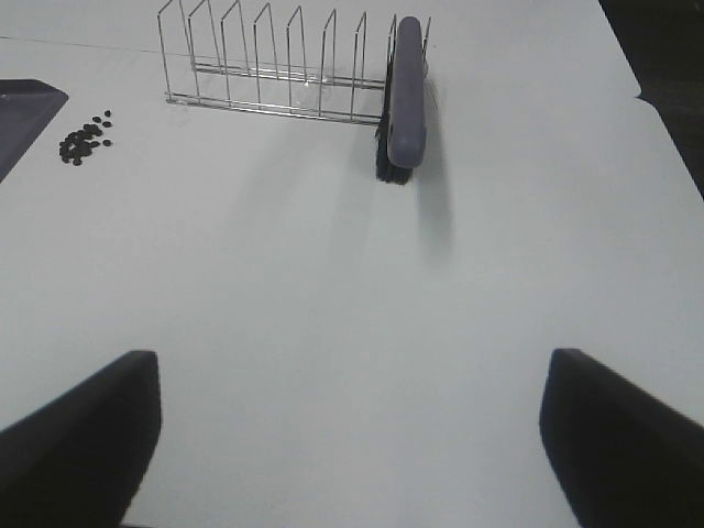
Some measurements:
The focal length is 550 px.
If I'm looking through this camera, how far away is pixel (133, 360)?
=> About 108 millimetres from the camera.
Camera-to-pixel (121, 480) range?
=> 102 millimetres from the camera.
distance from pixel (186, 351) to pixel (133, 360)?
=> Approximately 322 millimetres.
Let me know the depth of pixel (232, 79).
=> It's about 698 millimetres away.
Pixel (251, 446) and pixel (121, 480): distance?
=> approx 282 millimetres
